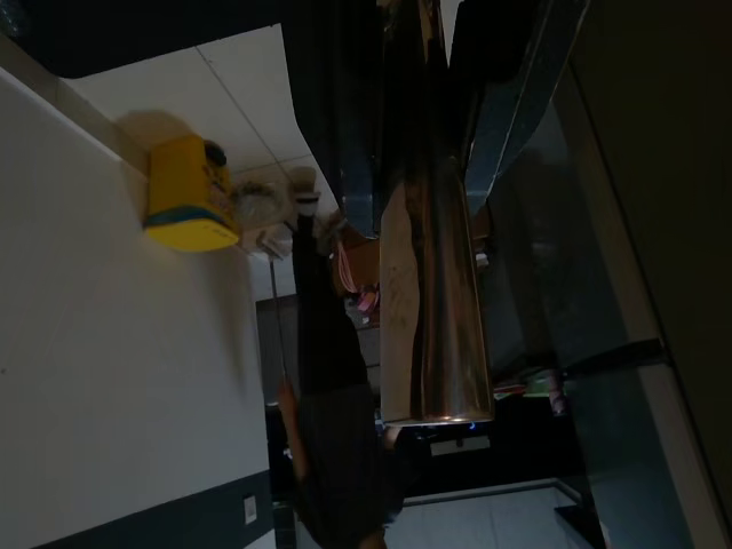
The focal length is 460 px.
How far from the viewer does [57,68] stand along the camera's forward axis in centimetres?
83.9

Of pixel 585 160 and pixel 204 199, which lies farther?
pixel 204 199

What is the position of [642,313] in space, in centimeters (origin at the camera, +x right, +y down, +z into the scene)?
(40.7, 4.6, 66.3)

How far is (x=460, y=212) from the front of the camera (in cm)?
7.1

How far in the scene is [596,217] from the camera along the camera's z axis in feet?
2.319

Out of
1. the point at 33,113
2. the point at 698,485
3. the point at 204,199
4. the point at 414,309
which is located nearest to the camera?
the point at 414,309

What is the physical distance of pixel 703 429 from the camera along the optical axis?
0.598 metres

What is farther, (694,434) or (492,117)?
(694,434)

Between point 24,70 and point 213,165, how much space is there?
407 millimetres

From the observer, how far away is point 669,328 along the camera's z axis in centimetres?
63.8

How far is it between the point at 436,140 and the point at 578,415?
1024 millimetres

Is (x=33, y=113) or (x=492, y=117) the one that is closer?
(x=492, y=117)

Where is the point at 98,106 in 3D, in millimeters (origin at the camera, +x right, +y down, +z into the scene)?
(-580, -378, 953)

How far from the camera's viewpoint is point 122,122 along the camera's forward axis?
1.010 m

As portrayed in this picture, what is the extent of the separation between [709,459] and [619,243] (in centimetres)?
31.7

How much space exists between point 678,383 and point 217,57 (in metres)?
0.981

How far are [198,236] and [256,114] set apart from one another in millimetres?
323

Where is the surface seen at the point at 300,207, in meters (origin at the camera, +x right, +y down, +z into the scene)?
(-0.216, -0.239, 1.427)

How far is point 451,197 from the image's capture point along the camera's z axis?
7.1 centimetres

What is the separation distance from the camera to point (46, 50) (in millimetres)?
804

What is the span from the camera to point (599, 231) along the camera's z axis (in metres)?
0.707

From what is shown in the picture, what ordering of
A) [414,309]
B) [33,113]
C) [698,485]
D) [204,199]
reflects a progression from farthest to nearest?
[204,199] → [33,113] → [698,485] → [414,309]

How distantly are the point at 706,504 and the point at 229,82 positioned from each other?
3.581ft
